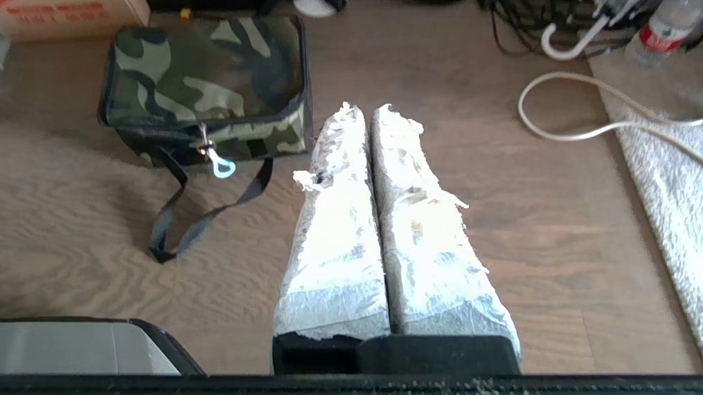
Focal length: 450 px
1. So how long's the camouflage lid seen at (x=199, y=70) in mm? Answer in a sentence.
A ruler laid along the camouflage lid seen at (x=199, y=70) would read about 303mm.
2. Q: distance between the bag seen at (x=205, y=102) and the camouflage lid seen at (x=199, y=70) in mm? Answer in a sentence.
Measured point to point, the bag seen at (x=205, y=102) and the camouflage lid seen at (x=199, y=70) are 55mm apart.
